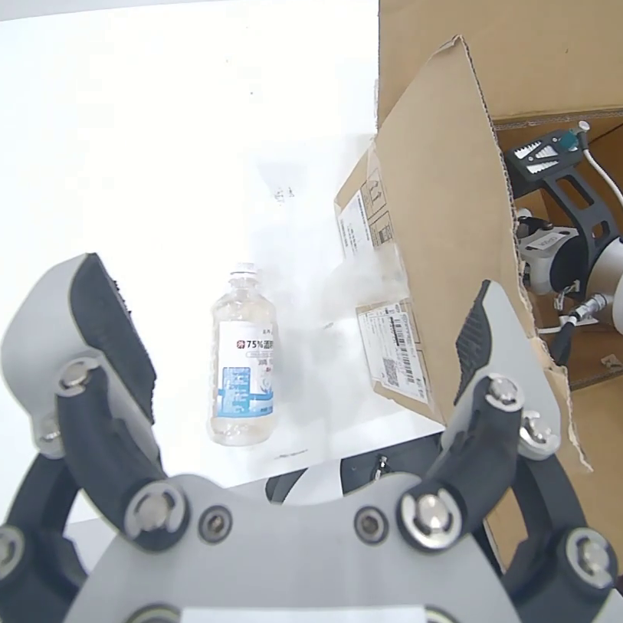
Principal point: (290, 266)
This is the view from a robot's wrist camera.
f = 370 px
Q: Give the position of the bottle in the camera frame (x right, y down, z forward), in cm.
A: (-5.0, 8.6, 35.4)
